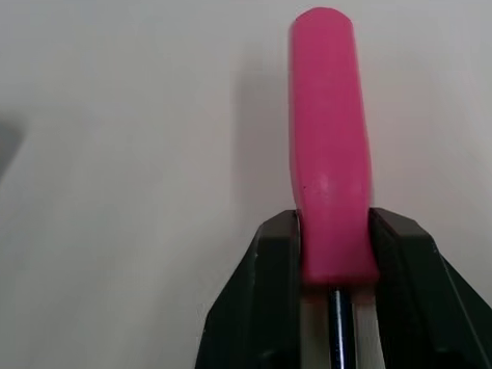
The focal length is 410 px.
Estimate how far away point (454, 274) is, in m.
0.072
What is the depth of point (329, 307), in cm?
8.6
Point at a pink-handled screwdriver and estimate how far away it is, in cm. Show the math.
Pixel: (328, 187)
Opposite edges: (301, 224), (368, 219)
Size in the image = sqrt((368 - 301)**2 + (224 - 219)**2) = 67 px
Real size ~ 1.5 cm
Distance from the camera = focal length * real size / size in the image = 410 * 1.5 / 67 = 9.2 cm
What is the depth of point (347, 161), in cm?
9.5
